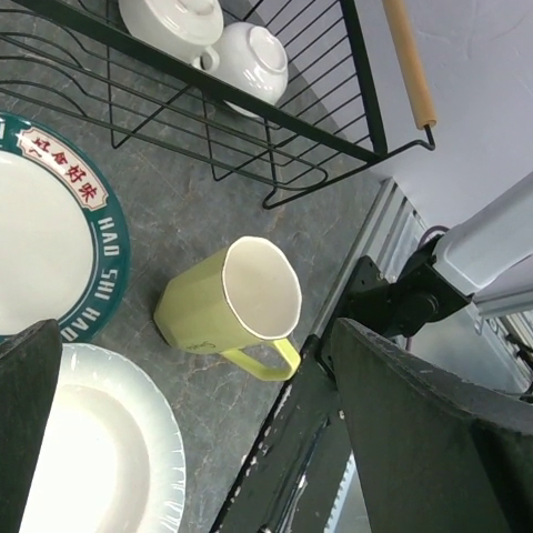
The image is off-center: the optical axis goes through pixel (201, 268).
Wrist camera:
Q1. Determine the vector, in centimetres, from the camera's origin to the white mug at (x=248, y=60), with components along x forward, y left, z up.
A1. (52.2, -5.0, 22.7)

